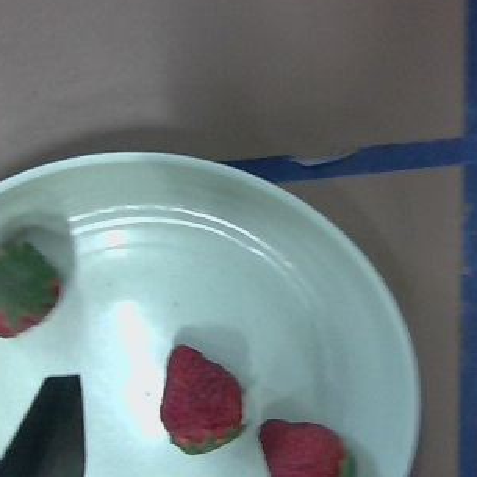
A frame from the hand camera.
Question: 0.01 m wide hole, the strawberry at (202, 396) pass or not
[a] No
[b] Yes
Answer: [a]

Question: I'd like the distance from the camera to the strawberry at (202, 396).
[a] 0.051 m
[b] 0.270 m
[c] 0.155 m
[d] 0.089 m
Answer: [b]

